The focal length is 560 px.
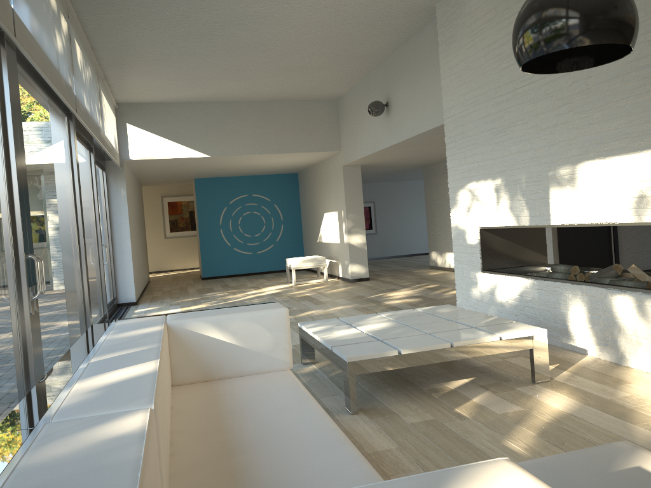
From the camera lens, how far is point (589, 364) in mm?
3570

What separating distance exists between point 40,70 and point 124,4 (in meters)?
1.79

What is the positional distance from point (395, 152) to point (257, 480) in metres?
6.99

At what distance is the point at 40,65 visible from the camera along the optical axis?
348cm

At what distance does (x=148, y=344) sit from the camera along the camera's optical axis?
1.93 metres

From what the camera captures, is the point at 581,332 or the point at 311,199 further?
the point at 311,199

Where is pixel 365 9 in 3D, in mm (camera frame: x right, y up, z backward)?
(391, 2197, -5456)

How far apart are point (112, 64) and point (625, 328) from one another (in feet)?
19.3

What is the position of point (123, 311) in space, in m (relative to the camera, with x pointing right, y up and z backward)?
(-2.80, -1.04, -7.83)

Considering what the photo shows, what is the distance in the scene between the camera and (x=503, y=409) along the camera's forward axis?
2881mm

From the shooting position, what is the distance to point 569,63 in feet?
4.92

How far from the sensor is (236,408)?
2.06 meters

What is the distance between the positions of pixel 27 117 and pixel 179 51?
127 inches

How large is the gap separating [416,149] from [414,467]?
6089 mm

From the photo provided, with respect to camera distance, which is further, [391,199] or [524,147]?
[391,199]

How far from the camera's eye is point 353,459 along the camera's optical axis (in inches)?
60.4

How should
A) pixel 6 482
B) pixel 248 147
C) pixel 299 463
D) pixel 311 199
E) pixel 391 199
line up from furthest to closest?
1. pixel 391 199
2. pixel 311 199
3. pixel 248 147
4. pixel 299 463
5. pixel 6 482

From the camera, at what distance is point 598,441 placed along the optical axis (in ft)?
7.90

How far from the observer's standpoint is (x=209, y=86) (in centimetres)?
785

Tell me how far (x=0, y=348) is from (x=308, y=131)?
23.5 feet

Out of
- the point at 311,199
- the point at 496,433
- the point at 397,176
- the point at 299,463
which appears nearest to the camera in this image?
the point at 299,463

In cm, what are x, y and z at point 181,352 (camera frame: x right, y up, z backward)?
(-62, -50, -242)

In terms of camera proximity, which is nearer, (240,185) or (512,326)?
(512,326)
